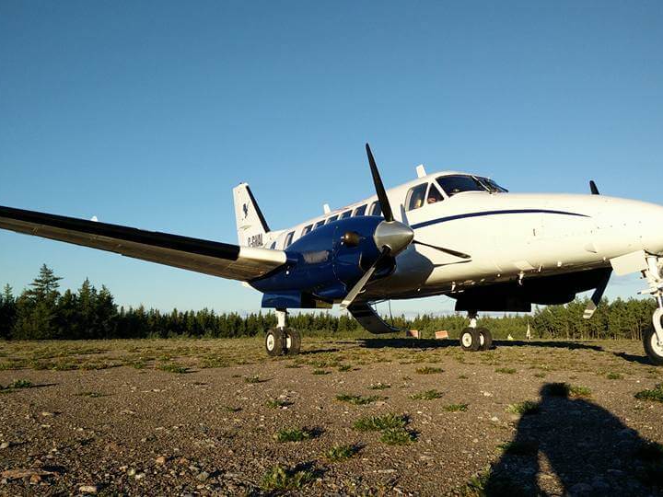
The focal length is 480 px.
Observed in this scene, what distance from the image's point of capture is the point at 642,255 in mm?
8480

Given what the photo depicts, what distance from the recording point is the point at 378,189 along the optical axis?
10342 millimetres

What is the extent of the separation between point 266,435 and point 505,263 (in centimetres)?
718

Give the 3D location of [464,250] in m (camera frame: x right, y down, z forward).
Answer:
(2.92, 0.05, 10.56)

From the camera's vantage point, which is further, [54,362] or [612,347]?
[612,347]

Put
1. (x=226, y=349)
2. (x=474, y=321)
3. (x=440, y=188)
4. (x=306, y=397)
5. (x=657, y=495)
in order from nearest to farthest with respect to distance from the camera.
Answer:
(x=657, y=495) < (x=306, y=397) < (x=440, y=188) < (x=474, y=321) < (x=226, y=349)

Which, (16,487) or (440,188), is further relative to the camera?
(440,188)

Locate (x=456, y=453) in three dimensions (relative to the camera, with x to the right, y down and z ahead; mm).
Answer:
(1017, 1669, 3929)

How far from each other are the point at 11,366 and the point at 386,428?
10.0 m

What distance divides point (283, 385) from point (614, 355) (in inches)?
359

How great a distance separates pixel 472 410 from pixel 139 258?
30.5ft

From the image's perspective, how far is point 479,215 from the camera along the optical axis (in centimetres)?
1027

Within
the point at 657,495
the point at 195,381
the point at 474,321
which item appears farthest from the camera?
the point at 474,321

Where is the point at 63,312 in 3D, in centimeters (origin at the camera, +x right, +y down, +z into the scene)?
(-2642, 631, 4759)

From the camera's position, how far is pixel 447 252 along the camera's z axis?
1079 centimetres

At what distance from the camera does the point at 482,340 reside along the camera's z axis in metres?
14.0

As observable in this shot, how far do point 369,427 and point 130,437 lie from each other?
7.33 ft

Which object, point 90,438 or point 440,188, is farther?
point 440,188

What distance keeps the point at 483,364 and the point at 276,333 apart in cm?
555

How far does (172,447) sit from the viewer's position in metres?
4.06

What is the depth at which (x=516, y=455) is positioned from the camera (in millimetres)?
3839

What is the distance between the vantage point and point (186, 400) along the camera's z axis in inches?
248

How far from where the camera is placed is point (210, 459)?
12.2ft
